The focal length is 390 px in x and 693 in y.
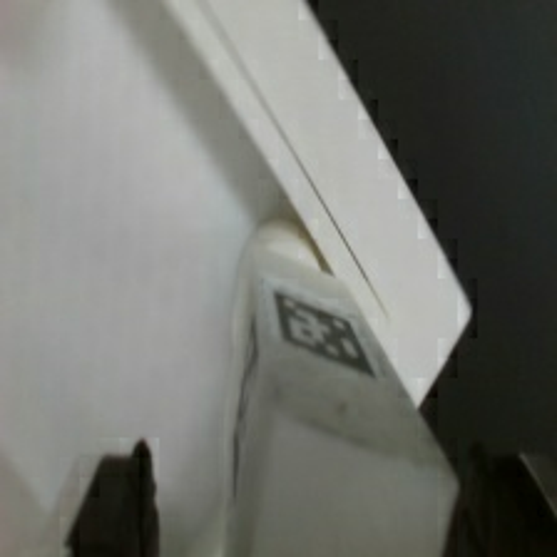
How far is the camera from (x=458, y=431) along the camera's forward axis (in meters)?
0.17

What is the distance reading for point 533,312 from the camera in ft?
0.55

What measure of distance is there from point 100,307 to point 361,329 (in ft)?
0.34

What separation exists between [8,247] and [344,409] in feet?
0.46

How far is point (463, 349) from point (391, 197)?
0.07 metres

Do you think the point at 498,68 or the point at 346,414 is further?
the point at 498,68

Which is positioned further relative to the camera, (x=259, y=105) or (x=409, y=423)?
(x=259, y=105)

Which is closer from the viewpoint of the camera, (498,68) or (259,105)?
(259,105)

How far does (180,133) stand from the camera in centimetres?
14.4

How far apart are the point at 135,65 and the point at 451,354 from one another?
0.14 m

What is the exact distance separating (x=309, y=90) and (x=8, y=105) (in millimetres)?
107

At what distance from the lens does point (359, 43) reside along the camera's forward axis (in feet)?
0.48

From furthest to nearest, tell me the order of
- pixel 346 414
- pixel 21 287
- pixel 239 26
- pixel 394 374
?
pixel 21 287 → pixel 239 26 → pixel 394 374 → pixel 346 414

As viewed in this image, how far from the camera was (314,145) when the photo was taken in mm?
122

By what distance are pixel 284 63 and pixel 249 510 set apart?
8.0 cm

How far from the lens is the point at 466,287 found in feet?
0.53

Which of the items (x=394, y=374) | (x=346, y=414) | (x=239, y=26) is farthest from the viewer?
(x=239, y=26)

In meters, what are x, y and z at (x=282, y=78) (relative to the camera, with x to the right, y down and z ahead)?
(0.000, -0.033, 0.119)

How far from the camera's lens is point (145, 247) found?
14.8cm

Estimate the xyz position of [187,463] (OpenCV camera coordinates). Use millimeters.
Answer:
(-39, 44, 161)

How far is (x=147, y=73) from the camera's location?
140mm

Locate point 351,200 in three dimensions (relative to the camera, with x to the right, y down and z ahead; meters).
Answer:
(0.022, -0.013, 0.125)

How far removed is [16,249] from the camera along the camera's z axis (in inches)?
5.73
